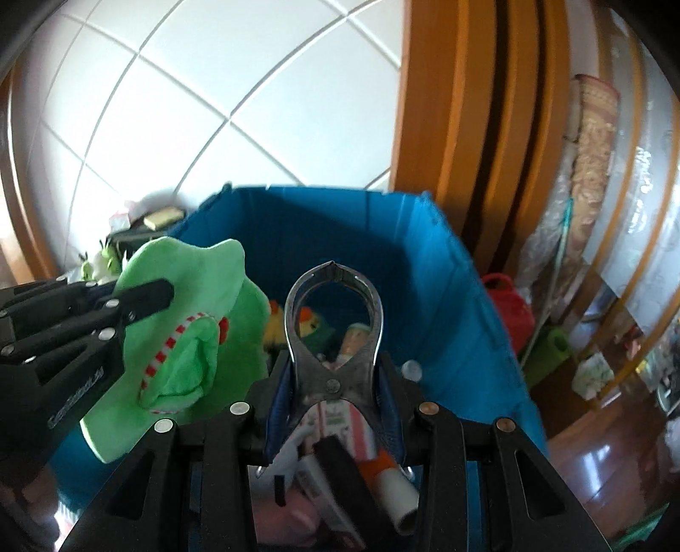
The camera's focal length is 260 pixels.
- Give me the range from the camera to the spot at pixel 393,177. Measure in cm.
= 60.1
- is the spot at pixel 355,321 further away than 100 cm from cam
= No.
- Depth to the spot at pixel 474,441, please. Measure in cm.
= 6.1
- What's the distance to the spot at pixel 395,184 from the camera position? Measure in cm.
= 59.5
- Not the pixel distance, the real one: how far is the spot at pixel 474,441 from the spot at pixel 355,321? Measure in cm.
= 53.6
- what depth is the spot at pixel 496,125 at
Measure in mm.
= 466
